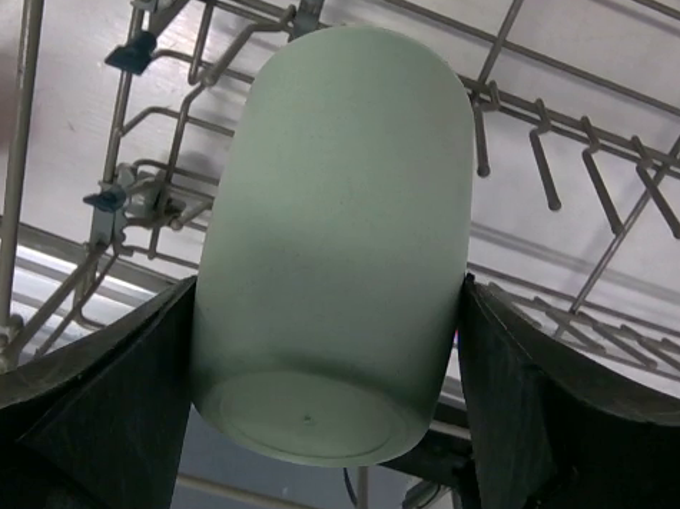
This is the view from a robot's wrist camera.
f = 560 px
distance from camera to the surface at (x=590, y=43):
0.287 m
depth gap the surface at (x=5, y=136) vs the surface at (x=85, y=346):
0.232 m
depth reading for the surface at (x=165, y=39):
0.299 m
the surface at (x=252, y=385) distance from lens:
0.115 m
